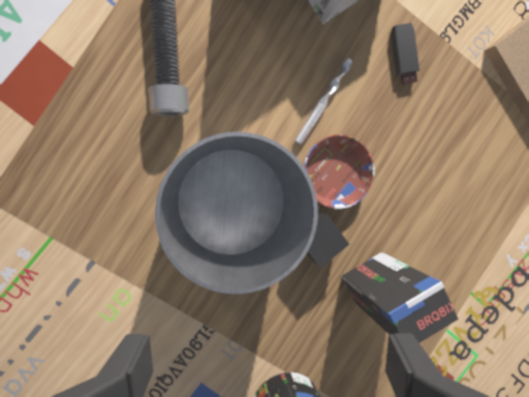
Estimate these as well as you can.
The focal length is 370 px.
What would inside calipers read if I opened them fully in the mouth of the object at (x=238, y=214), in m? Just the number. 0.10
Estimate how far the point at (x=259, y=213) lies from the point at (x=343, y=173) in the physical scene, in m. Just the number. 0.08
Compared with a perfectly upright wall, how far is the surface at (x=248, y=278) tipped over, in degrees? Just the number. 2
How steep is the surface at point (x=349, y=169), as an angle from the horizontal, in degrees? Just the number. 0
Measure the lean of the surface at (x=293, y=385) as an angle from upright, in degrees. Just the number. 0
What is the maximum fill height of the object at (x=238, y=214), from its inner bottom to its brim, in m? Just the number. 0.08
